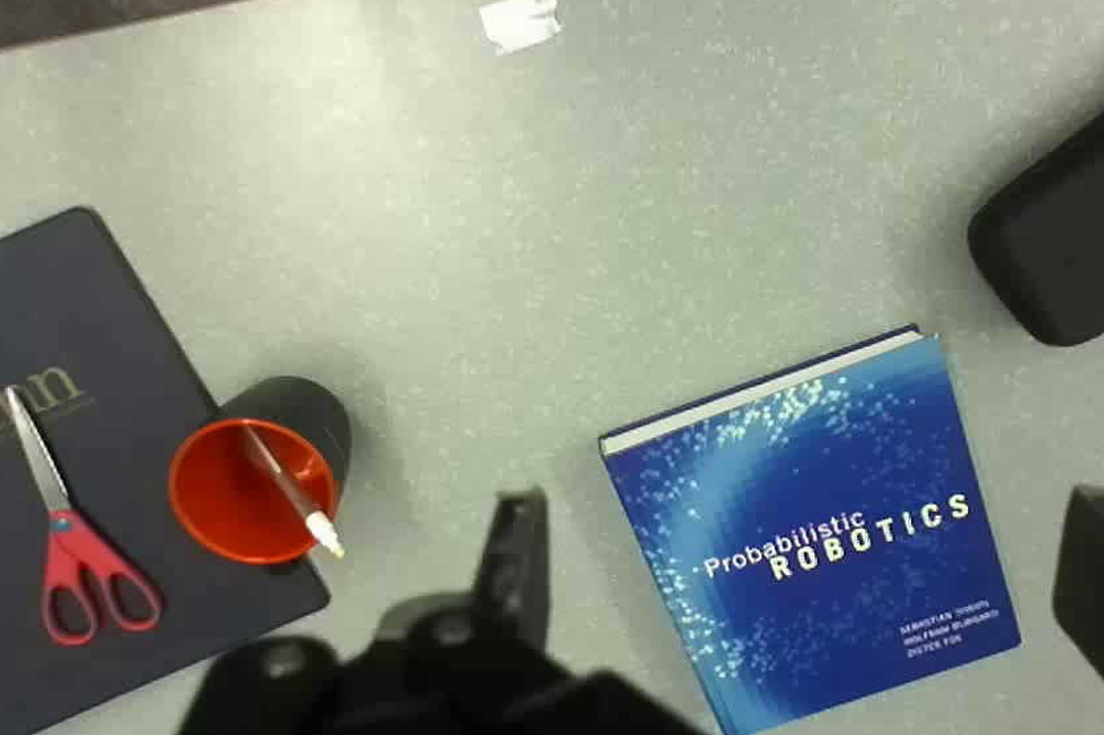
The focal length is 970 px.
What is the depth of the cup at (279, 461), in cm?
53.9
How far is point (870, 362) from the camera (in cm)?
56.4
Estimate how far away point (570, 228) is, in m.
0.56
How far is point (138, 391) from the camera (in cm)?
58.6
